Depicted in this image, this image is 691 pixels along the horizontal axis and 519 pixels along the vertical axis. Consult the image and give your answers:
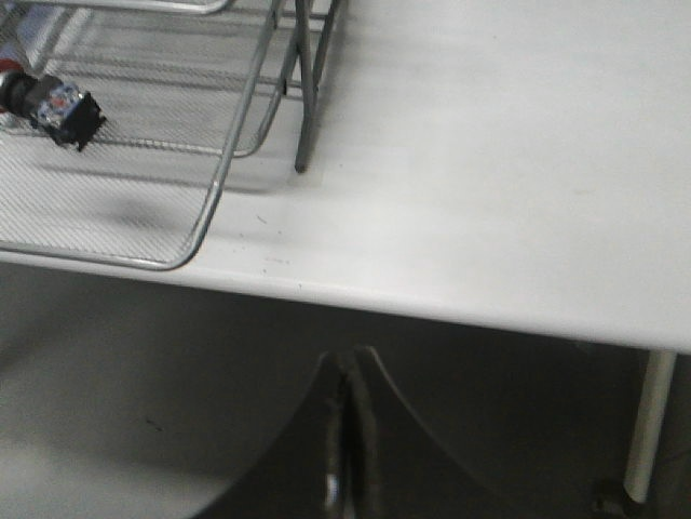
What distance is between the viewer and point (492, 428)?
3.414 ft

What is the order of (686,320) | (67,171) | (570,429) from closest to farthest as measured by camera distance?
1. (686,320)
2. (67,171)
3. (570,429)

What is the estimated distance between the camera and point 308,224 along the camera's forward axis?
0.45 meters

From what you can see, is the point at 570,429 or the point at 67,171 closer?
the point at 67,171

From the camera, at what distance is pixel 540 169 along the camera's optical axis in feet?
1.54

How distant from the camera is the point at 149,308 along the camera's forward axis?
123.5 centimetres

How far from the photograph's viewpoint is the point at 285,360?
3.761 ft

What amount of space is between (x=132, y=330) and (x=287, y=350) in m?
0.36

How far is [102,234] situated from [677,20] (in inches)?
24.10

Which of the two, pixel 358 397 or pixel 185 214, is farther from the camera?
pixel 185 214

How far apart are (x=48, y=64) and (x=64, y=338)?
84.3 centimetres

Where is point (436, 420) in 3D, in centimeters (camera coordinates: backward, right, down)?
(-106.0, 18.8, 34.3)

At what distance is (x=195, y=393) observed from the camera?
1.13 metres

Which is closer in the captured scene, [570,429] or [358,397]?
[358,397]

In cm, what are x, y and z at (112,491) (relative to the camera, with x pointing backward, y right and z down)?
(-104.8, -44.8, 47.6)

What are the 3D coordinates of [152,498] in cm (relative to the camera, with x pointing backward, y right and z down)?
(-103.5, -36.5, 48.5)

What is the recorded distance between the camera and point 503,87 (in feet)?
1.71

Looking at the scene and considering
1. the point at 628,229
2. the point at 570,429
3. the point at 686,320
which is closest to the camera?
the point at 686,320

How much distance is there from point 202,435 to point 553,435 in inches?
27.23

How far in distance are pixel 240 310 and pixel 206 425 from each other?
0.815 ft

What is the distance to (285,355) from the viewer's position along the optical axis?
1.15 metres

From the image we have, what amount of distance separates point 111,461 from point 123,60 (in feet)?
2.80

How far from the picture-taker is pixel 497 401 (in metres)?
1.06
